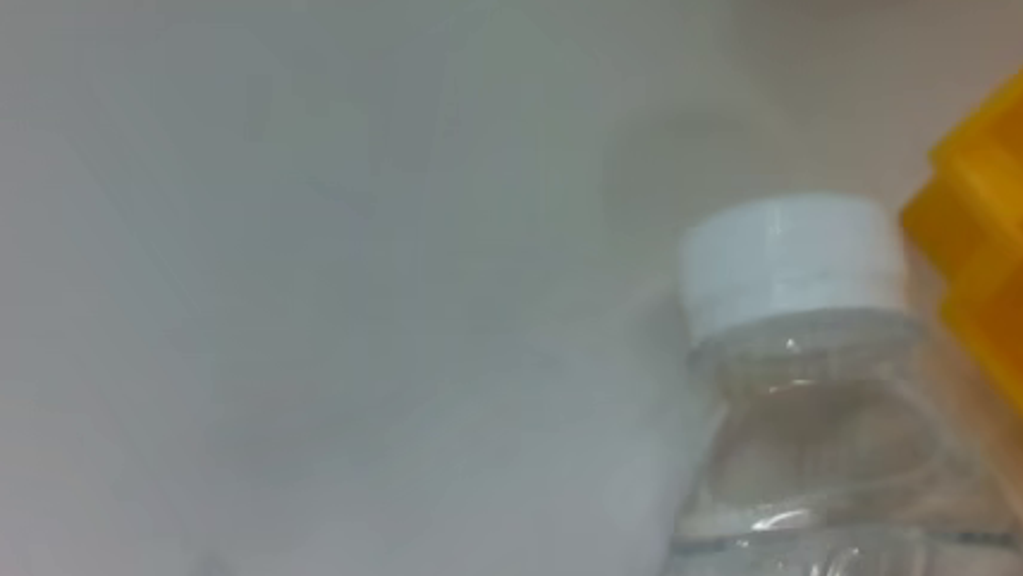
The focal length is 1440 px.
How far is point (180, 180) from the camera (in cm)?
23.8
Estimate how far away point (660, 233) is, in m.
0.242
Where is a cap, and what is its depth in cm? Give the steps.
Pixel: (816, 249)
Edges: (681, 279), (903, 245)
Span in pixels = sqrt((903 - 681)^2 + (279 - 245)^2) = 225 px
Physical span: about 3.2 cm
Distance from the camera = focal length * physical span / span in pixels = 1440 * 3.2 / 225 = 20.5 cm
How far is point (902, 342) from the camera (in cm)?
20.2
